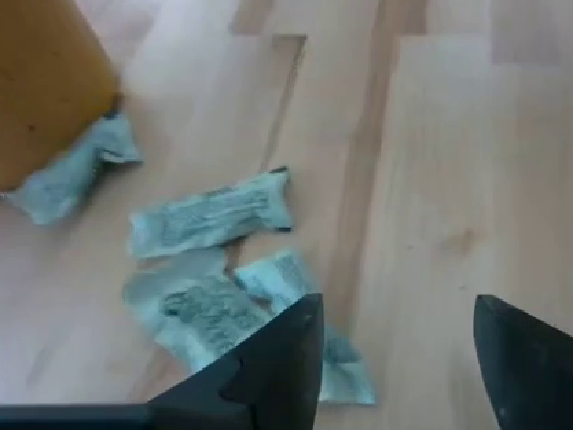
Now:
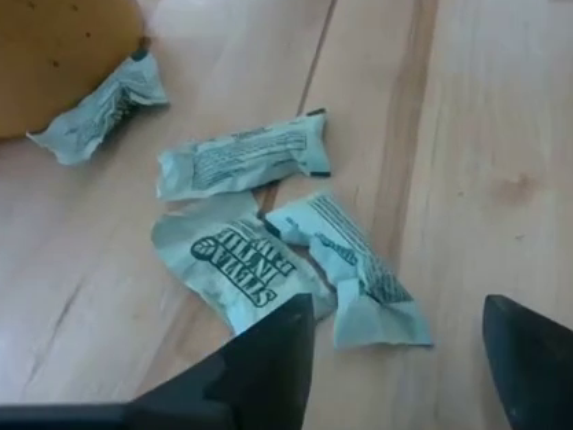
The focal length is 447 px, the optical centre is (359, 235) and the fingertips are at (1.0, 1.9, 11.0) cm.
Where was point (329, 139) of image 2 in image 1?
[290, 196]
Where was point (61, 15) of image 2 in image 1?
[37, 84]
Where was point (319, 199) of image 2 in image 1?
[281, 255]
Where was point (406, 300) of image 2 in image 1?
[353, 360]
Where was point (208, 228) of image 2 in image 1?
[177, 285]
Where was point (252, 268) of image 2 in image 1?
[217, 323]
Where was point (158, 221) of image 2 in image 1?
[129, 279]
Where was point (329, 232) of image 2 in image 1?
[288, 289]
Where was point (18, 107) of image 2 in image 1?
out of view
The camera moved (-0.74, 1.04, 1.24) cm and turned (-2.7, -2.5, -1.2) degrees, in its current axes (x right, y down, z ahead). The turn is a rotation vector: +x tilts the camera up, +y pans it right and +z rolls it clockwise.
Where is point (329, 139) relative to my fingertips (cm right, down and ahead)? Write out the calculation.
Match in image 1: (290, 196)
Lens distortion: small
Without the rotation = (290, 196) rotated by (2.7, 2.5, 1.2) degrees = (311, 174)
Shift in y = 174 - 139 = 35 px
Pixels from centre = 174 - 235 = -61 px
Depth = (focal length * move down - pixels from centre * move ahead) / shift = (447 * 1.04 - (-61) * 1.24) / 35 = (464.88 - (-75.64)) / 35 = 540.52 / 35 = 15.4 cm
Right of the camera = (x - centre x) * depth / focal length = (329 - 359) * 15.4 / 447 = -1.0 cm
Down from the camera = (y - centre y) * depth / focal length = (139 - 235) * 15.4 / 447 = -3.3 cm
From the fingertips = (right, down, depth) - fingertips = (-1.0, -3.3, 15.4) - (1.0, 1.9, 11.0) = (-2.0, -5.2, 4.4) cm
If I closed now, would that point be between the fingertips? no
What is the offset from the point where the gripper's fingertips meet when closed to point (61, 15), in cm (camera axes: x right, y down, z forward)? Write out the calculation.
Match in image 1: (37, 84)
Lens distortion: small
Without the rotation = (37, 84) rotated by (2.7, 2.5, 1.2) degrees = (64, 59)
Shift in y = 59 - 15 = 44 px
Pixels from centre = 59 - 235 = -176 px
Depth = (focal length * move down - pixels from centre * move ahead) / shift = (447 * 1.04 - (-176) * 1.24) / 44 = (464.88 - (-218.24)) / 44 = 683.12 / 44 = 15.5 cm
Right of the camera ~ -10.5 cm
Down from the camera ~ -7.8 cm
From the fingertips = (right, down, depth) - fingertips = (-10.5, -7.8, 15.5) - (1.0, 1.9, 11.0) = (-11.5, -9.7, 4.5) cm
If I closed now, would that point be between the fingertips? no
